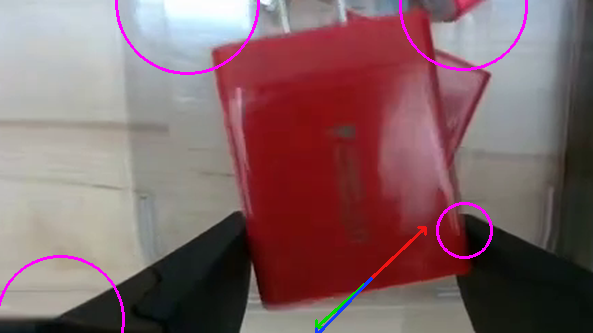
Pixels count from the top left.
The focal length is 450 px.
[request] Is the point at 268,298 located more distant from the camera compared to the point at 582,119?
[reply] no
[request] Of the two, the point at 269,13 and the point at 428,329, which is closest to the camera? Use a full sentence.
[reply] Depth-wise, of the point at 269,13 and the point at 428,329, the nearer is the point at 269,13.
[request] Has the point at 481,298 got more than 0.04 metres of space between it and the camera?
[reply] yes
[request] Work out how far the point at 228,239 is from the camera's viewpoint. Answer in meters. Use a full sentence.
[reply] Relative to the camera, the point at 228,239 sits at a depth of 0.088 metres.
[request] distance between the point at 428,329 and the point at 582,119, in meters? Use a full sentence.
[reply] The segment joining the point at 428,329 and the point at 582,119 has a length of 0.091 metres.
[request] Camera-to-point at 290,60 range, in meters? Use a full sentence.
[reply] The camera is separated from the point at 290,60 by 0.083 metres.
